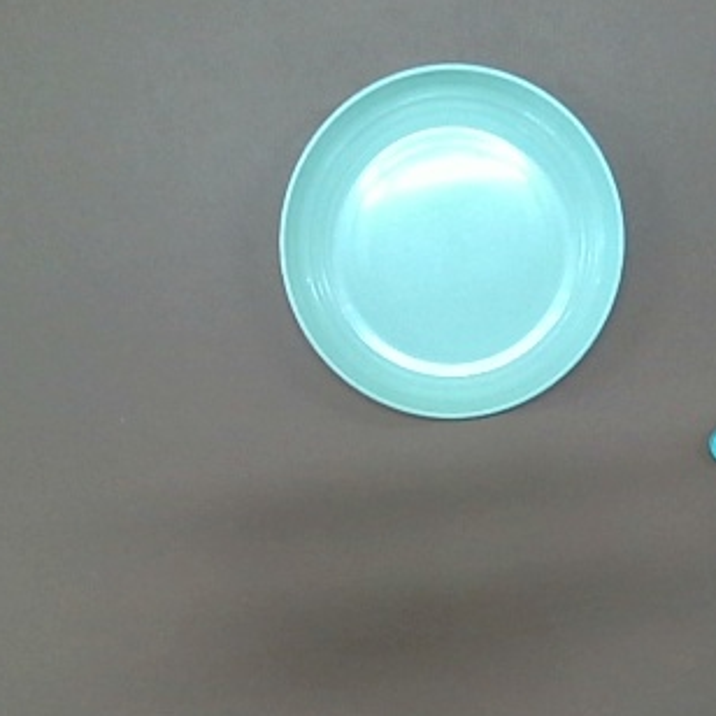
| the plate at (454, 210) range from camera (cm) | 52.7 |
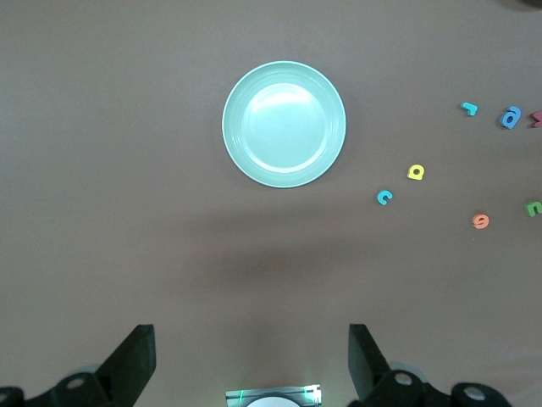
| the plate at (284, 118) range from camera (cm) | 53.7 |
